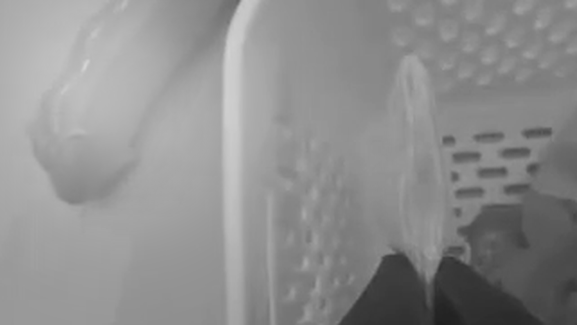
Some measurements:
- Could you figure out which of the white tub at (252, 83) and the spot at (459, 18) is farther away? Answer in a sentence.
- The more distant is the spot at (459, 18).
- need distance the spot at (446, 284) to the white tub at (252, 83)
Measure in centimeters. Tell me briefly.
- 5 centimeters or so.
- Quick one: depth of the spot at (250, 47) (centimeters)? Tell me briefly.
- Looks like 10 centimeters.
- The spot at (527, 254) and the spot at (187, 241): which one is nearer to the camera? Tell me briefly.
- Closer: the spot at (527, 254)
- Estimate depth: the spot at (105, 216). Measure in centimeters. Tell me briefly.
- Approximately 20 centimeters.
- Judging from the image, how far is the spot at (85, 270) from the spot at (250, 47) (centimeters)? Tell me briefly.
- Best guess: 13 centimeters.
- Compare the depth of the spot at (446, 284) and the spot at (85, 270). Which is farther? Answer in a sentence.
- It would be the spot at (85, 270).
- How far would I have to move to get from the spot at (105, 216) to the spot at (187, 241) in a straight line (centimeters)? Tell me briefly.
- Estimated: 3 centimeters.
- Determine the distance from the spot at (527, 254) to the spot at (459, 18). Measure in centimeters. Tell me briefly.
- About 6 centimeters apart.
